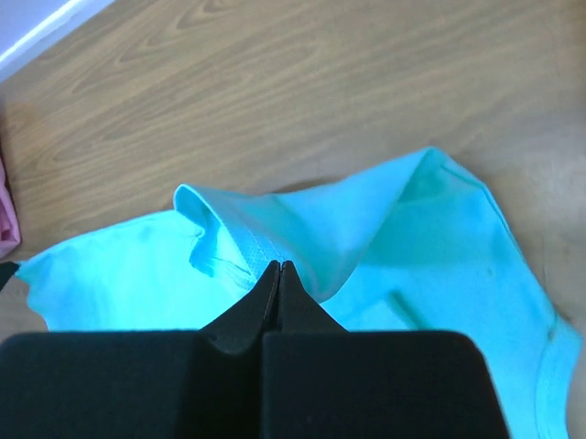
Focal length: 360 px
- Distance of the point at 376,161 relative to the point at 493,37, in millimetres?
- around 100 millimetres
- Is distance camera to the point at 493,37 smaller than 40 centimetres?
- yes
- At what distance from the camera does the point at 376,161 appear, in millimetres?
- around 251 millimetres
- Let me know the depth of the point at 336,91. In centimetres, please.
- around 26.4 centimetres
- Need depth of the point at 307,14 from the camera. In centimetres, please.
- around 27.2 centimetres
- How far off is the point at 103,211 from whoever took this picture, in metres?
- around 0.416 metres
